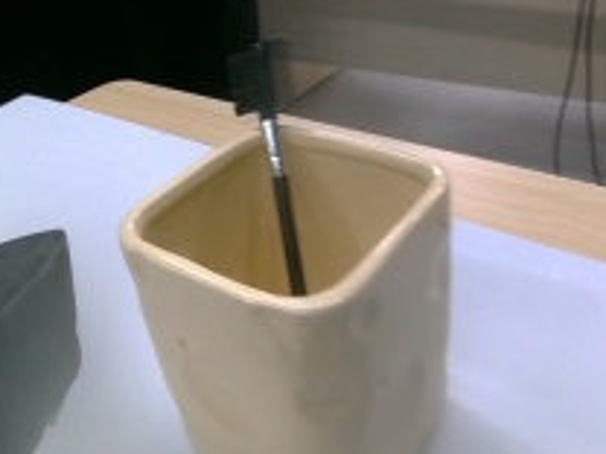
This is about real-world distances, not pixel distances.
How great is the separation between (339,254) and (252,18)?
119.8 cm

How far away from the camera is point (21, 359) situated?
75 mm

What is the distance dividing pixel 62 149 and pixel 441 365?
0.365 metres

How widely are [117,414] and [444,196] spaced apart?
0.555 ft

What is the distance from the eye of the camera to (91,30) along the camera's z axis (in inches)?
42.11

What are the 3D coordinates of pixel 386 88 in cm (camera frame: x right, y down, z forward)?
(22.6, -37.5, 170.1)

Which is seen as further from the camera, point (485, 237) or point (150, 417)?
point (485, 237)

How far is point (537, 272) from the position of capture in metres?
0.310

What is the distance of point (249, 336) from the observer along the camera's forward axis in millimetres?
163

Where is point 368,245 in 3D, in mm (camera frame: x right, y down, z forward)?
(24, 7, 231)

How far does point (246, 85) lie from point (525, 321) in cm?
16.3

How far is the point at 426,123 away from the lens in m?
1.682

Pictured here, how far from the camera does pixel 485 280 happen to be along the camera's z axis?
0.309m

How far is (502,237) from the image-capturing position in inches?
13.20

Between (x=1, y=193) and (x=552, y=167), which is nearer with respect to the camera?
(x=1, y=193)

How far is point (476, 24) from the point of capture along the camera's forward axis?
4.591 feet

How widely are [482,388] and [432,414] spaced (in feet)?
0.132

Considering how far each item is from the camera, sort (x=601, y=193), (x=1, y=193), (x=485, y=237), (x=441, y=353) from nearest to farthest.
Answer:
(x=441, y=353)
(x=485, y=237)
(x=601, y=193)
(x=1, y=193)

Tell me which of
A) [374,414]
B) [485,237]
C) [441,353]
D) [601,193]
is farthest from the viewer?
[601,193]

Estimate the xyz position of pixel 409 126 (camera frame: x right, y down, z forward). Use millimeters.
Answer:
(293, -276, 1728)

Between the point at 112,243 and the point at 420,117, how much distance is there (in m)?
1.411

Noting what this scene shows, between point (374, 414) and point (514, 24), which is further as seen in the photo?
point (514, 24)

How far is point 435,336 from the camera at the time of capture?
0.675 feet
